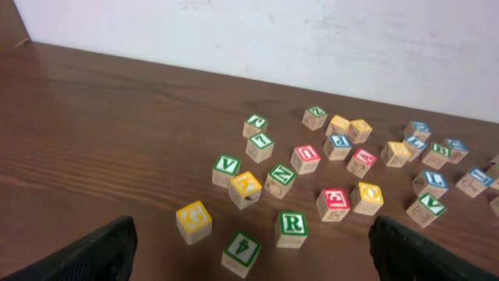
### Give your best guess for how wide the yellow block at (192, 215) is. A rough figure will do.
3 cm

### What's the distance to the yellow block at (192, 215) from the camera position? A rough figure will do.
28 cm

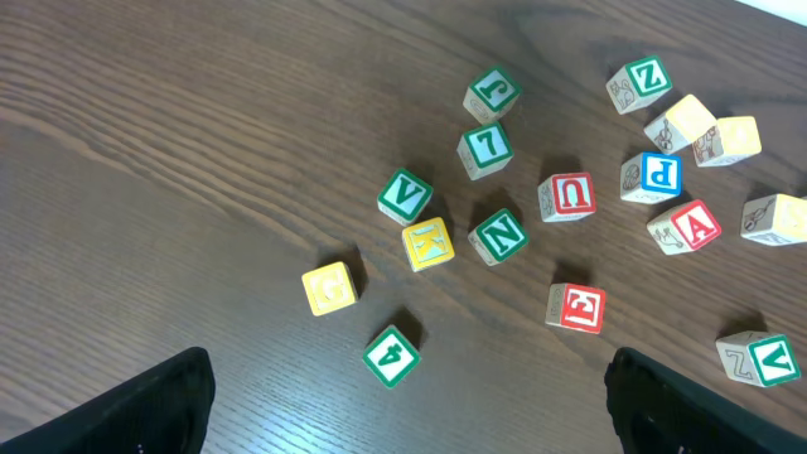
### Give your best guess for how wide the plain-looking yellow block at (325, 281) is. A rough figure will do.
3 cm

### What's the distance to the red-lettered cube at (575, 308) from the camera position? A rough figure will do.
28 cm

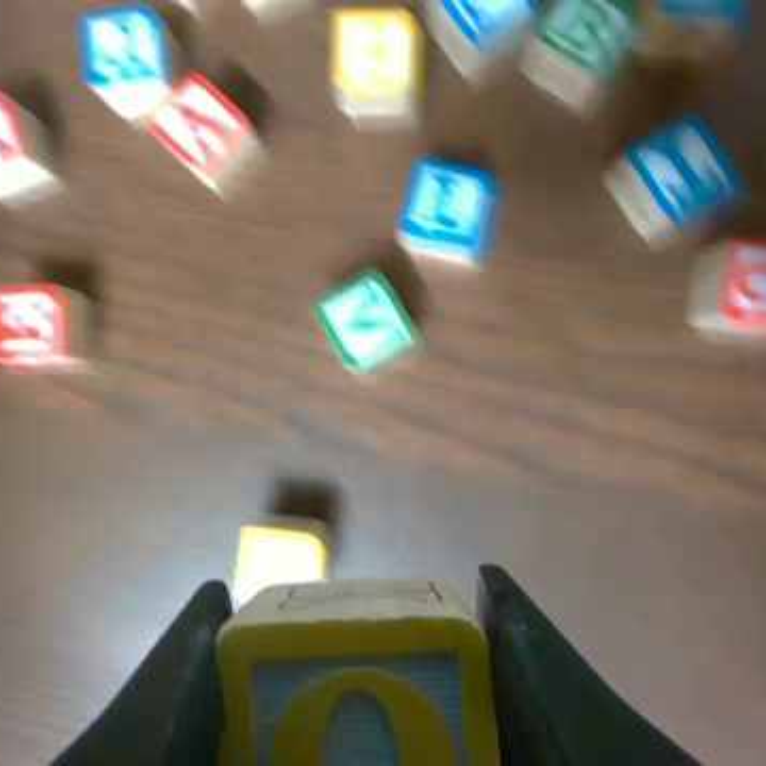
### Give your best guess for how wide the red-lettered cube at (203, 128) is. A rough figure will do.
4 cm

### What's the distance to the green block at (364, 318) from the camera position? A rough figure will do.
26 cm

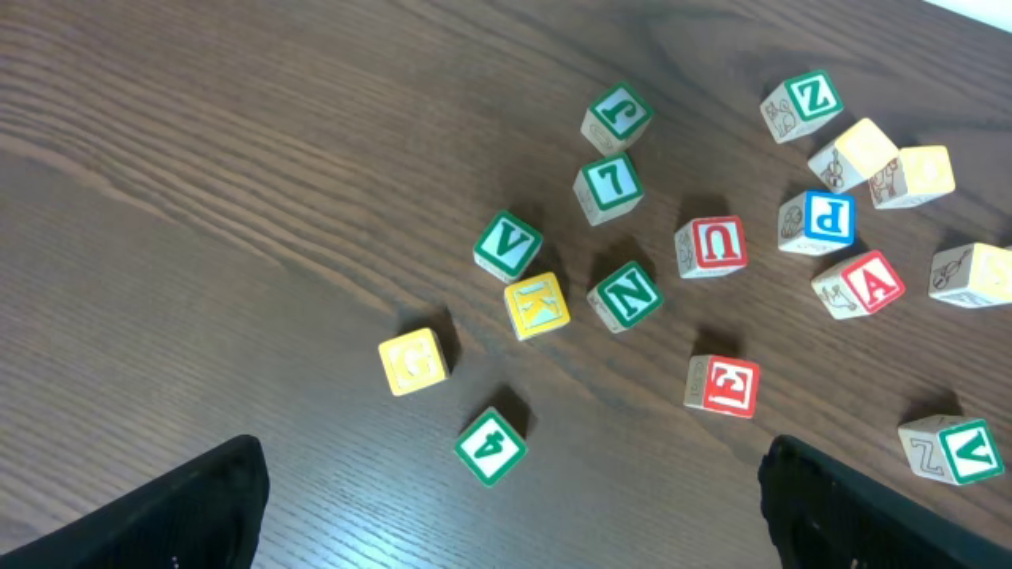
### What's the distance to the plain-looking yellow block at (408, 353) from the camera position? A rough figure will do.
28 cm

